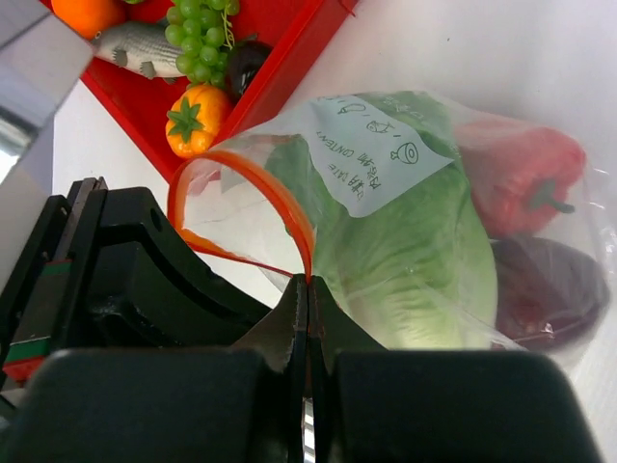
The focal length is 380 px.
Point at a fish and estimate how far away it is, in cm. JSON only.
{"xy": [136, 45], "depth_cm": 42.5}
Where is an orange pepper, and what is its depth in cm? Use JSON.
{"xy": [198, 115], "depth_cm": 36.9}
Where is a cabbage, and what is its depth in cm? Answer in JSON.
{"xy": [408, 269], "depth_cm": 17.8}
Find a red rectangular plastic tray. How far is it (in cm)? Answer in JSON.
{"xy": [299, 28], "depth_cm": 30.6}
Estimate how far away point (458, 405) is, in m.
0.031
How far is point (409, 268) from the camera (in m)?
0.178
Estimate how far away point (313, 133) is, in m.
0.181
